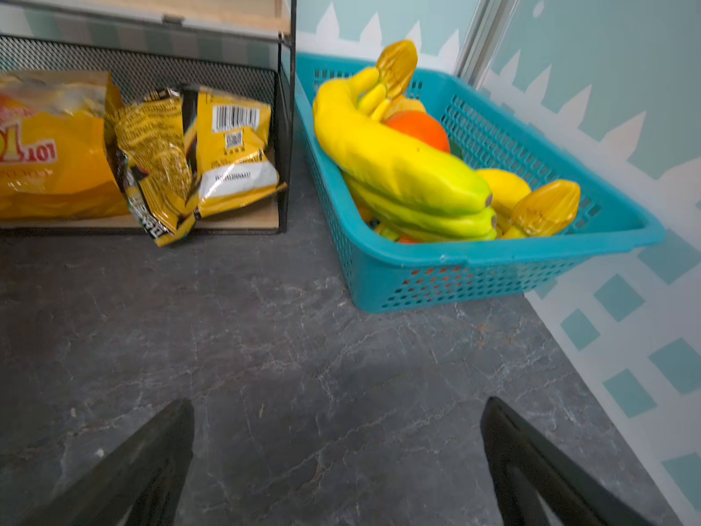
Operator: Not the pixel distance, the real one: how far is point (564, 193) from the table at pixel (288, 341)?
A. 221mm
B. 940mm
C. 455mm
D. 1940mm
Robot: A. 221mm
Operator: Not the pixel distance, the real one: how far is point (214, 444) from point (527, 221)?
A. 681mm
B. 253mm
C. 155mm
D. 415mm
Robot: B. 253mm
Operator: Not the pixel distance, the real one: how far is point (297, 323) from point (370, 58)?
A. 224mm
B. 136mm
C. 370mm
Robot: C. 370mm
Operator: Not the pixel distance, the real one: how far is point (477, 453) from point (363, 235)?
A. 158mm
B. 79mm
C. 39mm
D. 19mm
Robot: A. 158mm
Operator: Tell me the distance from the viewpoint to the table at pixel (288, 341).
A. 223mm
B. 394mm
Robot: A. 223mm
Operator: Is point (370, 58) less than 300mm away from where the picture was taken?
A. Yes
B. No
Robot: B. No
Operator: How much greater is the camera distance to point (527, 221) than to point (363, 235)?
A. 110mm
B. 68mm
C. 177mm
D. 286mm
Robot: B. 68mm
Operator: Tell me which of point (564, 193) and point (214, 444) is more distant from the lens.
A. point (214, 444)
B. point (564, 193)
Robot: B. point (564, 193)
